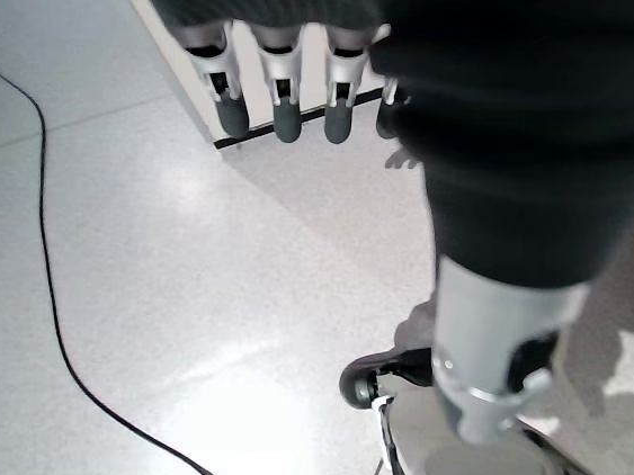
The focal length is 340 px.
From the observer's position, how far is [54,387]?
533mm

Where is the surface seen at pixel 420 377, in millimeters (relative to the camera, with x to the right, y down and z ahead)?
(136, 184, 449)

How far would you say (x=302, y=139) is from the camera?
64.8 centimetres

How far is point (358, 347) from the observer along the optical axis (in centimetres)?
52.1

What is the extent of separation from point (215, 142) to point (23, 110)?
42.0cm

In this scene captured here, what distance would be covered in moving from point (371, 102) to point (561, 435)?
60.0 cm

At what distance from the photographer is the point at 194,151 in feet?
2.146

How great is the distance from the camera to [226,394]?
51.1 cm

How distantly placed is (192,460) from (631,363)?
0.640m

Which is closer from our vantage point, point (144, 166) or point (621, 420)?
point (621, 420)

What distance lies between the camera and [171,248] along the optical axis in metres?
0.593

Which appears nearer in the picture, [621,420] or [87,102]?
[621,420]

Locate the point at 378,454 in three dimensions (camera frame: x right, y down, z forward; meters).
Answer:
(0.086, 0.299, 0.469)

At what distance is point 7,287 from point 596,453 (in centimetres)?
93.4

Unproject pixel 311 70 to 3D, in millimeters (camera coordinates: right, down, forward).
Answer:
(-9, -264, 564)

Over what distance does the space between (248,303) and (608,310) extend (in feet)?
1.778

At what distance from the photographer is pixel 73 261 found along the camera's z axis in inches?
23.59

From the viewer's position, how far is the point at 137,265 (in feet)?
1.929

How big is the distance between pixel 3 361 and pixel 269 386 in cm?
43.8

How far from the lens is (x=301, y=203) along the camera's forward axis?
0.606 m
